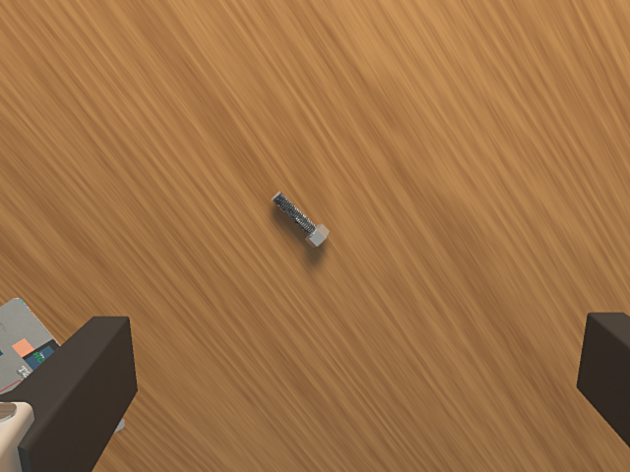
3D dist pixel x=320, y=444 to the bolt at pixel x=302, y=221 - 0.126 meters
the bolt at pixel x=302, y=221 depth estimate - 0.232 meters
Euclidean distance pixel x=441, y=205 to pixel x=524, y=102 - 0.056 meters
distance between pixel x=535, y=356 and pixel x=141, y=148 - 0.214 meters
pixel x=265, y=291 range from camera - 0.250 meters
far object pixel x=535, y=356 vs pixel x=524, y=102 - pixel x=535, y=356
